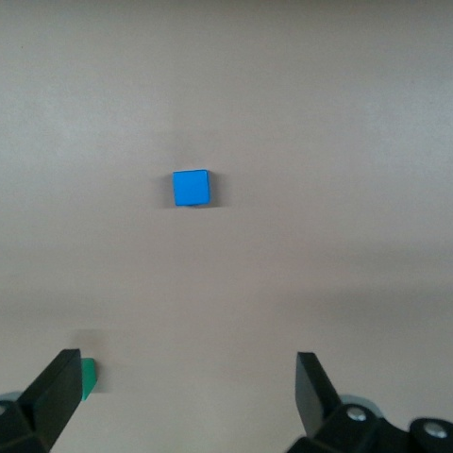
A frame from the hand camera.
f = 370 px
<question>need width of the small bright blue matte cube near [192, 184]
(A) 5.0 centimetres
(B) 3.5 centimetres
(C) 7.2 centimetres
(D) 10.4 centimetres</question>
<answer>A</answer>
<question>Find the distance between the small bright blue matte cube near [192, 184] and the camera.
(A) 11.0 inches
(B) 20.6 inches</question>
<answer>B</answer>
